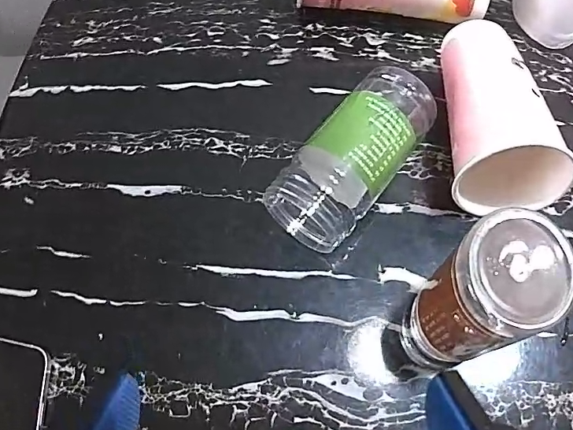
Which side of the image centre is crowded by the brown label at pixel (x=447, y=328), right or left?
right
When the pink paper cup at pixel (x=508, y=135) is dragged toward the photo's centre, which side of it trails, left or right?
right
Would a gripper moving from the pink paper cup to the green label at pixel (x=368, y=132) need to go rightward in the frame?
no
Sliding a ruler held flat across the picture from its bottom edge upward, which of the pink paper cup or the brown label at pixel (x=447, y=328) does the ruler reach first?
the brown label
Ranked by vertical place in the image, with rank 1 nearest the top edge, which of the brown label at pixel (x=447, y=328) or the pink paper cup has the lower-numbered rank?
the pink paper cup
